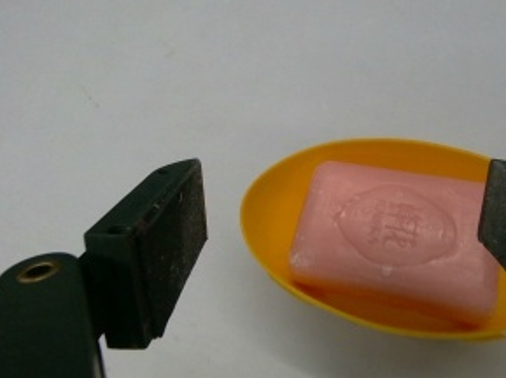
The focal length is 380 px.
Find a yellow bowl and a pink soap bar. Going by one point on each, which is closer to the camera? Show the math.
Yellow bowl: pixel (277, 193), depth: about 17.0 cm
Pink soap bar: pixel (387, 245), depth: about 13.8 cm
Comparison: 13.8 < 17.0
Answer: pink soap bar
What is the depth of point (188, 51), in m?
0.305
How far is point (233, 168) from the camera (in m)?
0.240
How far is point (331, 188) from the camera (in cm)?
15.3
